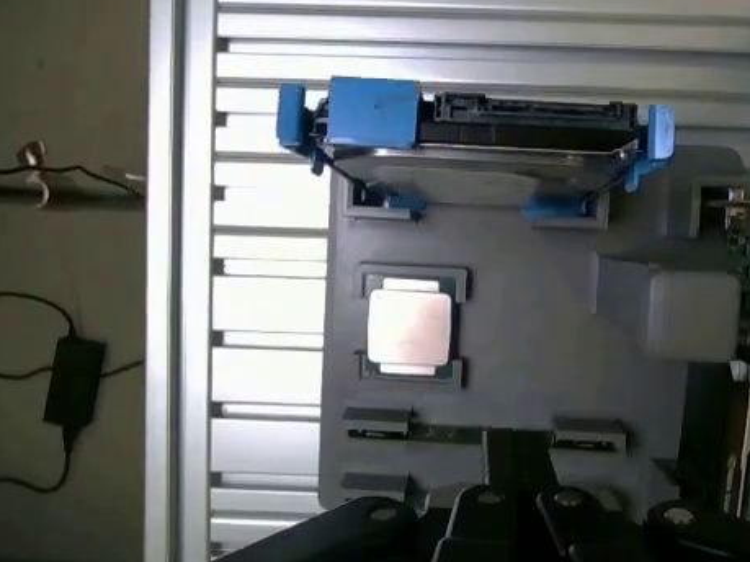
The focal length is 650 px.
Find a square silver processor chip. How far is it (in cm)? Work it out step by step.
Position in the image: (409, 322)
Edge pixels: (368, 327), (450, 327)
Size in the image = 450 - 368 = 82 px
Real size ~ 4.2 cm
Depth = focal length * real size / size in the image = 650 * 4.2 / 82 = 33.3 cm
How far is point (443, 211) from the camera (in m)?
0.339
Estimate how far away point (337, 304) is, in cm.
34.4
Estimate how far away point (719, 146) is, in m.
0.342
